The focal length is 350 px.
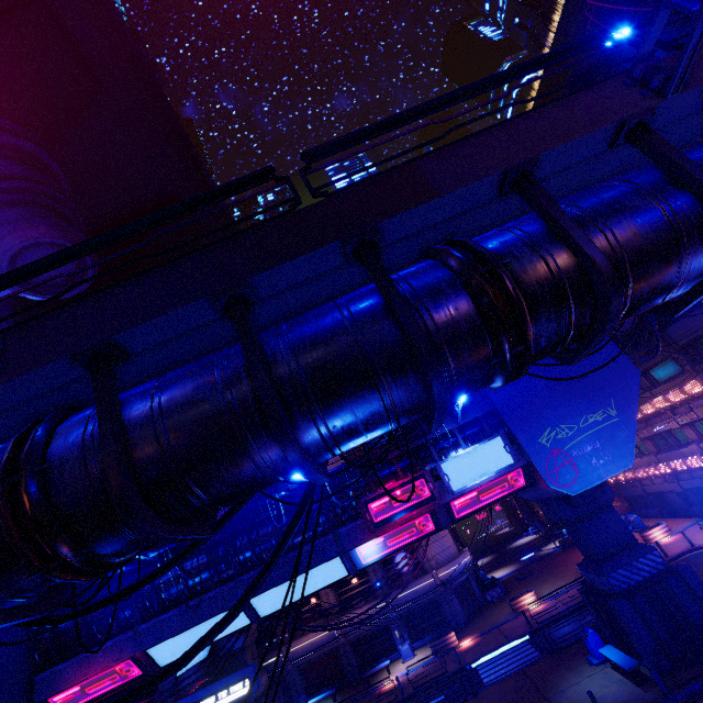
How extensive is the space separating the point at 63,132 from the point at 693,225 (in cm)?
6507

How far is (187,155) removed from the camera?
56.1 m

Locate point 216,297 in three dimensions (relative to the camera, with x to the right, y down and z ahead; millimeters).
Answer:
(-1394, -563, 3643)

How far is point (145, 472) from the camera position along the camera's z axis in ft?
11.0

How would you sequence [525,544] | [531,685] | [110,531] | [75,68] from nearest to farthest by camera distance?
[110,531] → [531,685] → [75,68] → [525,544]

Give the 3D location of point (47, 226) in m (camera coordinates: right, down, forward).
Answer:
(-19.71, -8.09, 22.81)

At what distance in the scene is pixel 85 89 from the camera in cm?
4200

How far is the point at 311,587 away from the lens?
655 inches

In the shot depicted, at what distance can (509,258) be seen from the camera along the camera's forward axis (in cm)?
366

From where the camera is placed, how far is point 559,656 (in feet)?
64.3

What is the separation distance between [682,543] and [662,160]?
114 feet

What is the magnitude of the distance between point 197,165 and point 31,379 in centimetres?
6725

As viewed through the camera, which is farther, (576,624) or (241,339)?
(576,624)

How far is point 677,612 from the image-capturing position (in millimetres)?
15484

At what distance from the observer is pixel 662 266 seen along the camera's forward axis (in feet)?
12.4

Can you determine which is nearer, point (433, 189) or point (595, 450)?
point (433, 189)

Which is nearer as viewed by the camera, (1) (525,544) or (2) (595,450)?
(2) (595,450)

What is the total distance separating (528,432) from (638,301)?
49.7 feet

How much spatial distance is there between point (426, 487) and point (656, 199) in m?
15.3

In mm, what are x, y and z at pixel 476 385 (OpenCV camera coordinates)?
(1404, 377, 3959)

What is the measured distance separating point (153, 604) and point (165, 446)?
19.0 metres

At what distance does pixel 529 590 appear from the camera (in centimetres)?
2883

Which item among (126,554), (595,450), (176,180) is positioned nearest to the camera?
(126,554)
